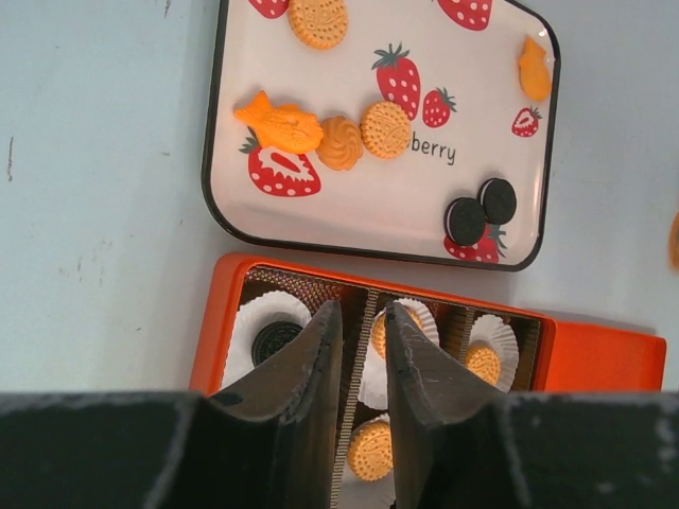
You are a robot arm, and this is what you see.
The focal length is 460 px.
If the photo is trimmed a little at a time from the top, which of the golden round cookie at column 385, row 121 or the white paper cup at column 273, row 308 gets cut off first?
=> The golden round cookie
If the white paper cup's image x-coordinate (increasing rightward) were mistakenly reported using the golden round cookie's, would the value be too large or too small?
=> Too large
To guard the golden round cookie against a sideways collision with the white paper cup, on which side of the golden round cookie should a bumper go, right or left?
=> Left
